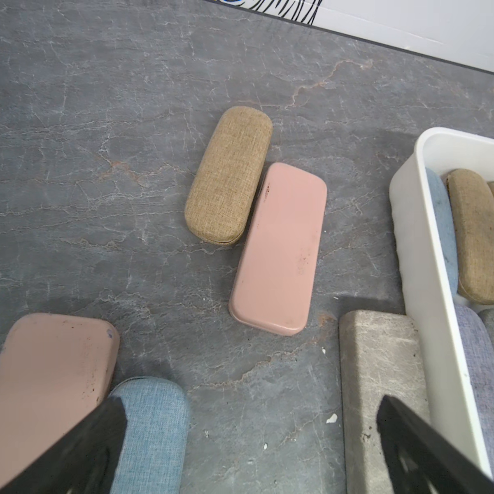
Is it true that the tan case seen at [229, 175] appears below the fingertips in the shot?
no
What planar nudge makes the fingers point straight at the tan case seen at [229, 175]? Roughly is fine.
left: 23 mm, then up: 26 mm
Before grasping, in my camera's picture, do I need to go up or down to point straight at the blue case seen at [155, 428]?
down
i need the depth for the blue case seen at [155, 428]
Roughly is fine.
186 mm
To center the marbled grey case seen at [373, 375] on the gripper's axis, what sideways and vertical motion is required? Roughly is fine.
right: 102 mm, then down: 107 mm
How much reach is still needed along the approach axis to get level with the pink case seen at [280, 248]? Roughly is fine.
170 mm
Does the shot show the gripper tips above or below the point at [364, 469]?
above
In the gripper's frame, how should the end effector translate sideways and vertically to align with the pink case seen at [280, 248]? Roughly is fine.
right: 25 mm, then down: 28 mm
